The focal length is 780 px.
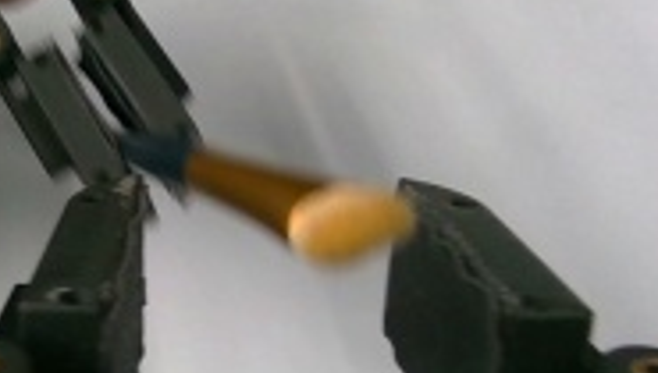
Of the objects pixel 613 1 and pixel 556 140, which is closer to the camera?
pixel 556 140

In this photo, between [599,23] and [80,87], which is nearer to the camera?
[80,87]

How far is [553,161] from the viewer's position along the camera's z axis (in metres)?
0.26

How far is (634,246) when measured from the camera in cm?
24.0

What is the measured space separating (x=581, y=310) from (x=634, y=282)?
0.564ft

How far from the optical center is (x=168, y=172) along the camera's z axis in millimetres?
147

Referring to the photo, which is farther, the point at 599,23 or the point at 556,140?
the point at 599,23

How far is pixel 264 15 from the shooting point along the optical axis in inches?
13.29

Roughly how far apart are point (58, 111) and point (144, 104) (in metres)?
0.02

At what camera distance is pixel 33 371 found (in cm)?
6.6

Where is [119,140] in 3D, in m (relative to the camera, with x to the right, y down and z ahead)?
(-0.041, -0.009, 0.147)

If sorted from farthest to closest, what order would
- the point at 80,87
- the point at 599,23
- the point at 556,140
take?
the point at 599,23, the point at 556,140, the point at 80,87

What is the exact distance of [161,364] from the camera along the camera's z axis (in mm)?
246

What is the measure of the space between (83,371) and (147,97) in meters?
0.09

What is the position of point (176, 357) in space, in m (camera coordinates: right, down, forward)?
(-0.050, 0.055, 0.246)

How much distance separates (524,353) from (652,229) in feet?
0.60

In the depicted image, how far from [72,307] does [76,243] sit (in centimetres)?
1.4

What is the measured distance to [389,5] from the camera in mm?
324

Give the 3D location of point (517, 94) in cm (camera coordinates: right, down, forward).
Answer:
(6.3, -3.2, 28.3)

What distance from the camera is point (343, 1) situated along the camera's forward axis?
13.10 inches

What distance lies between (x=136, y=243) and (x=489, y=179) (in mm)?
191

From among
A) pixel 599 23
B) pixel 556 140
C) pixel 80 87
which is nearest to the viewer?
pixel 80 87

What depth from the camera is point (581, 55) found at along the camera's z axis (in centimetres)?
28.8
